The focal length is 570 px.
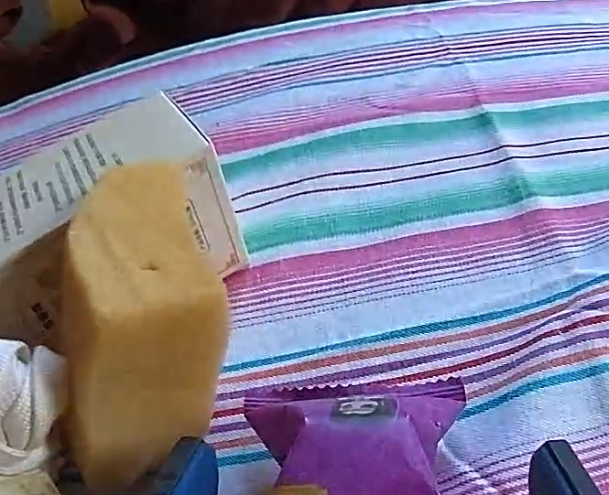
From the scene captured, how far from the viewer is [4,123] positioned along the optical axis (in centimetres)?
31.7

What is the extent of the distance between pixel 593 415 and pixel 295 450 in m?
0.082

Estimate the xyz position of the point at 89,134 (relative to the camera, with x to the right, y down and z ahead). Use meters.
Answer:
(-0.073, -0.039, 0.178)

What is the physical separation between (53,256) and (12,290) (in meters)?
0.016

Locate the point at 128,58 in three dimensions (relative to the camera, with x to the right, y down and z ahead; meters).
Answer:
(-0.165, -0.177, 0.485)

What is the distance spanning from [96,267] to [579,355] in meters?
0.129

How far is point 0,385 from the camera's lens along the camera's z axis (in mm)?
113

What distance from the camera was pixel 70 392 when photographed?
118mm

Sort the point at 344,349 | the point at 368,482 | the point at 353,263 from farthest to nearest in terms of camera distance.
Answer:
the point at 353,263 → the point at 344,349 → the point at 368,482

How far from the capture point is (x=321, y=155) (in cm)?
22.8

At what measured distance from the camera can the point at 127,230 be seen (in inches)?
4.95

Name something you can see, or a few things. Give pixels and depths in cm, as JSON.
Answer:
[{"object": "purple snack packet", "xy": [365, 491], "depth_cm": 10.2}, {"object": "white carton", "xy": [26, 204], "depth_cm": 15.8}, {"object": "white cloth roll", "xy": [8, 400], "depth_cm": 11.2}]

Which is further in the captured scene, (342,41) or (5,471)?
(342,41)

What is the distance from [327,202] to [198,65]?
150 mm

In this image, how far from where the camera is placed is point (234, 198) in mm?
219

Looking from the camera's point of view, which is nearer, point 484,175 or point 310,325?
point 310,325

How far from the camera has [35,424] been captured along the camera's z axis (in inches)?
4.49

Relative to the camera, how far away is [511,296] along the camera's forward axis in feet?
0.543
